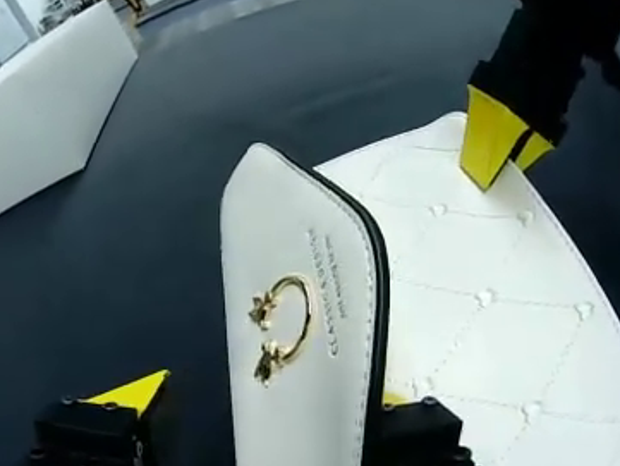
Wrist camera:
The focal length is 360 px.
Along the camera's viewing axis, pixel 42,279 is 26.2 centimetres out.
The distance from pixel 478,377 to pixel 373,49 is 38.5 centimetres.
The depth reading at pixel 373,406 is 7.3 centimetres.
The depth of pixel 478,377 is 11.0 centimetres.
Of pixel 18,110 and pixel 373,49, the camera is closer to pixel 18,110.
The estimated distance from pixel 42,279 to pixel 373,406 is 31.8 centimetres.
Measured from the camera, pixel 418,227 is 15.6 centimetres away.
